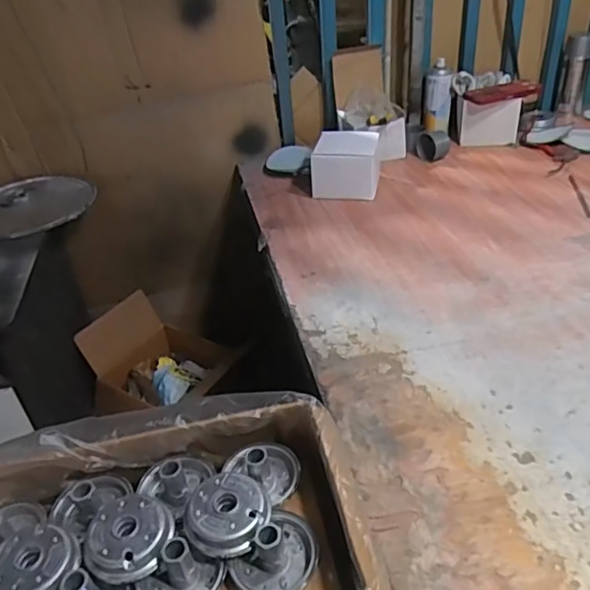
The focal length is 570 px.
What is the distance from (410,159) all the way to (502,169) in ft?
0.718

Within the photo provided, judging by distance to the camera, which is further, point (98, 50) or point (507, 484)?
point (98, 50)

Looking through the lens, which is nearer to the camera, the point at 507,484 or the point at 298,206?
the point at 507,484

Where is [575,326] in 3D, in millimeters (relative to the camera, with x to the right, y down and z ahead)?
(406, 46, 820)

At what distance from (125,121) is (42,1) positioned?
32.0 cm

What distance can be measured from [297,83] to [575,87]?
0.774 meters

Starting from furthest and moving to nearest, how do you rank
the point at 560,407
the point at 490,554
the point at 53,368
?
the point at 53,368 > the point at 560,407 > the point at 490,554

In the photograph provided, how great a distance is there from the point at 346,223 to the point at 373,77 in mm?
508

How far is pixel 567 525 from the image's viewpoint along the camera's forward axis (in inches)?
22.39

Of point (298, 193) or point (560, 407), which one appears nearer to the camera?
point (560, 407)

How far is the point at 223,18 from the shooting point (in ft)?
4.455

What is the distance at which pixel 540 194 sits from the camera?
119.4 centimetres

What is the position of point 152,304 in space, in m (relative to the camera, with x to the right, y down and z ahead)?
(-0.402, 0.026, 1.601)

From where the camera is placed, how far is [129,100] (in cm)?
135.8

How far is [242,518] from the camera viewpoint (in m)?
0.594

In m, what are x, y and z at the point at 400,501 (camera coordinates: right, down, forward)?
(0.114, 0.222, 0.610)

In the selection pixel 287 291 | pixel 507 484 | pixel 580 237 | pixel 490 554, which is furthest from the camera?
pixel 580 237

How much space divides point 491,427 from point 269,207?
0.732m

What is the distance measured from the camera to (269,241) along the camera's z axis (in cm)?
110.7

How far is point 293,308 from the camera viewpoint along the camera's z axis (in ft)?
2.992

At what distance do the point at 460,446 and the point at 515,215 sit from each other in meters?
0.629

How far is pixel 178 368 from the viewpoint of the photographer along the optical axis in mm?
1513

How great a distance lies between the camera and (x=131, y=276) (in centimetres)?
154.0
